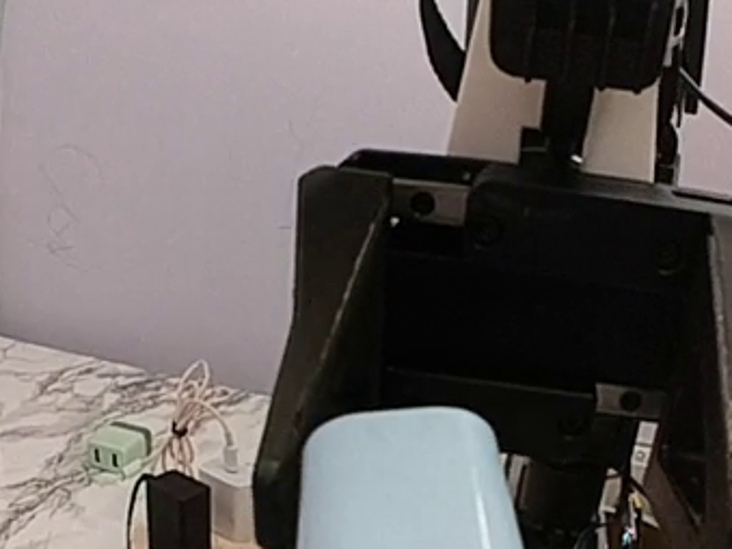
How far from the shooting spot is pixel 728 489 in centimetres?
9.7

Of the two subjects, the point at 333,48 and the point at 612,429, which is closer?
the point at 612,429

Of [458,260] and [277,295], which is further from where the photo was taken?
[277,295]

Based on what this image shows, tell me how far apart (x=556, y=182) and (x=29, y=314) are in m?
0.900

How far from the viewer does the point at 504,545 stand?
0.229 feet

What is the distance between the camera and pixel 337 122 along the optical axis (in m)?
0.749

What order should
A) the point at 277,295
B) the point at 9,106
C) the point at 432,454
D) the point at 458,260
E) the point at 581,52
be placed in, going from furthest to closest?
the point at 9,106 > the point at 277,295 > the point at 458,260 > the point at 581,52 > the point at 432,454

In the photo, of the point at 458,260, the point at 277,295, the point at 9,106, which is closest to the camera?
the point at 458,260

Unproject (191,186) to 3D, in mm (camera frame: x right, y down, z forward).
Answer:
(-198, -100, 810)

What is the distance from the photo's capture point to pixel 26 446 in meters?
0.596

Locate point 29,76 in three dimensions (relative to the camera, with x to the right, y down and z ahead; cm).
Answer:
(-43.4, -26.0, 85.6)

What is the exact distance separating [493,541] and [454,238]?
10.3 centimetres

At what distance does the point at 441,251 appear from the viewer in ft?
0.552

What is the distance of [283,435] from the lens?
0.106m

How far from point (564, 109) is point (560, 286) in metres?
0.061

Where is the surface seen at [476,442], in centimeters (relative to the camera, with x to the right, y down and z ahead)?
(1.3, 2.0, 8.6)

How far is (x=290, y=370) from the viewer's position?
116mm

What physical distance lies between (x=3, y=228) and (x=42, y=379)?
0.267m

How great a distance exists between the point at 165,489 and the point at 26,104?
654mm

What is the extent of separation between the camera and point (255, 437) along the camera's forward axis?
2.181 ft

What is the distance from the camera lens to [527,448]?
0.173 m
